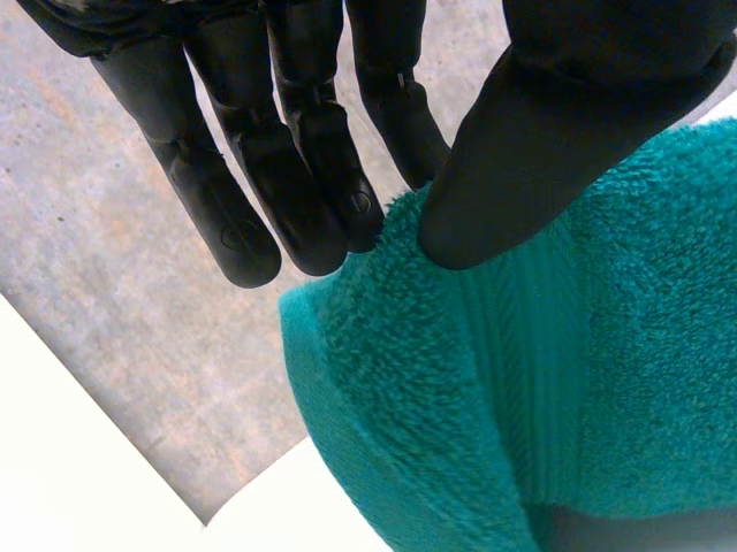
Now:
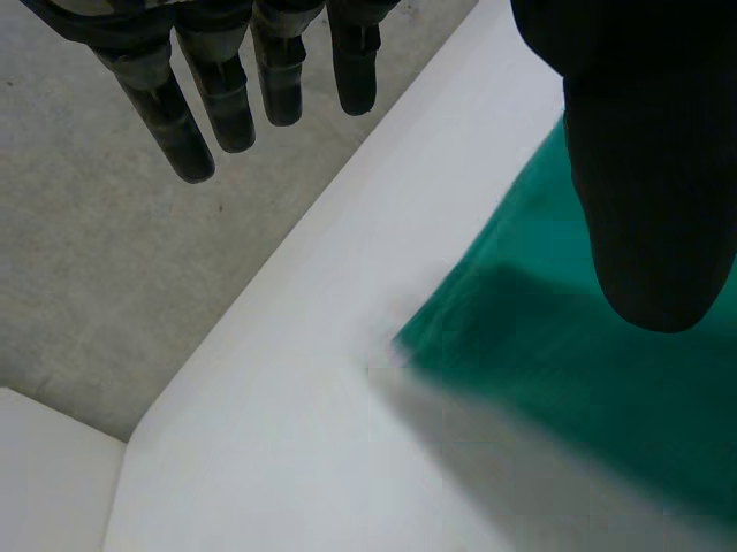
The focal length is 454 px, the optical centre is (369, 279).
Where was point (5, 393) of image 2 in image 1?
[124, 445]
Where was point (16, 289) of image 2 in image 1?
[164, 353]
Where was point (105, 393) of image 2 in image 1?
[201, 468]
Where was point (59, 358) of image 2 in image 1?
[175, 423]
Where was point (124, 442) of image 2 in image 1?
[204, 524]
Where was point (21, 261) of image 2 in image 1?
[175, 330]
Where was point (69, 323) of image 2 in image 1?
[194, 394]
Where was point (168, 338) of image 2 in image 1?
[271, 430]
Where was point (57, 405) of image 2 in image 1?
[159, 467]
